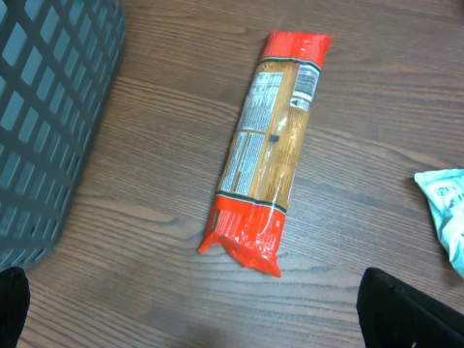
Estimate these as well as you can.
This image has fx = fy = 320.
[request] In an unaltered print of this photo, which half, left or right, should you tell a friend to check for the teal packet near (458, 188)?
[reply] right
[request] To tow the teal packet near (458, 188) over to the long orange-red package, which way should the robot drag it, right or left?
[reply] left
